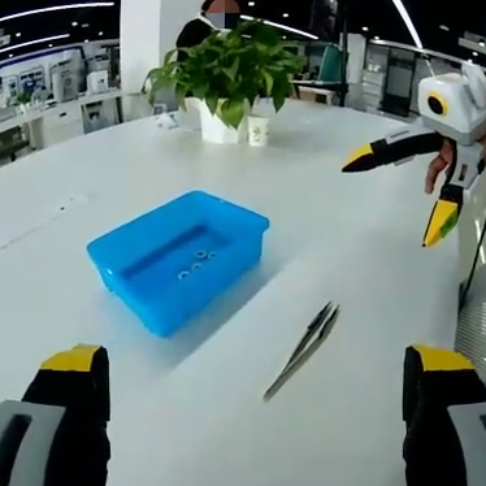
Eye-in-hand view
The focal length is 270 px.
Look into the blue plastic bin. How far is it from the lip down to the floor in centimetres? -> 5.1
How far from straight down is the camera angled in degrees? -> 53
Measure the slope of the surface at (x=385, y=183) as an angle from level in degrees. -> 0
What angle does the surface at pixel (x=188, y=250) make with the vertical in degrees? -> 89
